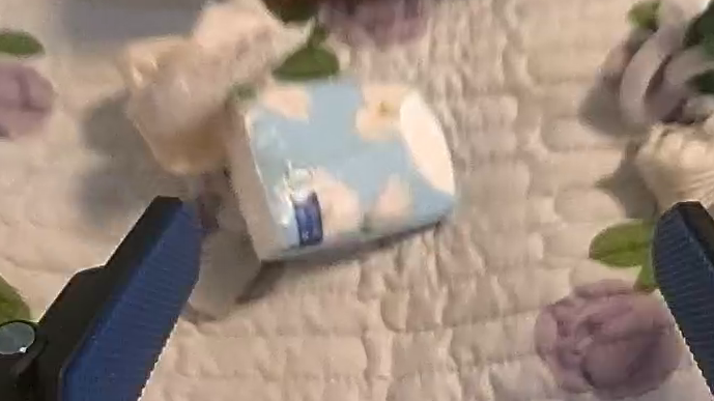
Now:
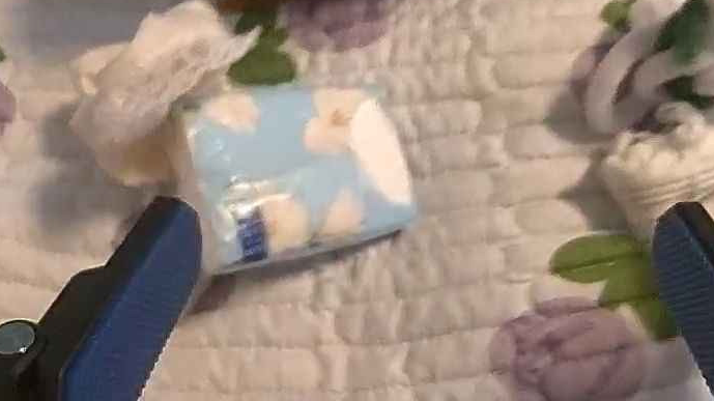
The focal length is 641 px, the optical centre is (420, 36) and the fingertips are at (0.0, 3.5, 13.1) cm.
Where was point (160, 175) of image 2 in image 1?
[207, 165]
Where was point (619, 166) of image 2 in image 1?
[652, 157]
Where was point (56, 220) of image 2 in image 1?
[100, 210]
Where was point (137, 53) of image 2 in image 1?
[202, 38]
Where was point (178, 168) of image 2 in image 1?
[232, 155]
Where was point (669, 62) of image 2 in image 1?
[698, 57]
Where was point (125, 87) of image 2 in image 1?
[190, 71]
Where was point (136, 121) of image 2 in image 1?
[197, 106]
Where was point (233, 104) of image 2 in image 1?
[285, 94]
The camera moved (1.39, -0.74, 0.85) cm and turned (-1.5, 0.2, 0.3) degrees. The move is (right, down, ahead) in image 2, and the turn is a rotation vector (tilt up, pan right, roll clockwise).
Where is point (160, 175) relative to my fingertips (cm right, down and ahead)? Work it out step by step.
In image 1: (207, 165)
Lens distortion: too large to triangulate
Estimated depth ≈ 18.3 cm
Right of the camera ≈ -8.0 cm
Down from the camera ≈ 4.3 cm
Offset = (right, down, depth) − fingertips = (-8.0, 4.3, 18.3) − (0.0, 3.5, 13.1) = (-8.0, 0.8, 5.2) cm
Between the fingers? no
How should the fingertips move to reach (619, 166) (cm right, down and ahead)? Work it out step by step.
In image 1: (652, 157)
Lens distortion: too large to triangulate
Estimated depth ≈ 20.2 cm
Right of the camera ≈ 6.6 cm
Down from the camera ≈ 4.3 cm
Offset = (right, down, depth) − fingertips = (6.6, 4.3, 20.2) − (0.0, 3.5, 13.1) = (6.6, 0.8, 7.1) cm
Between the fingers? no
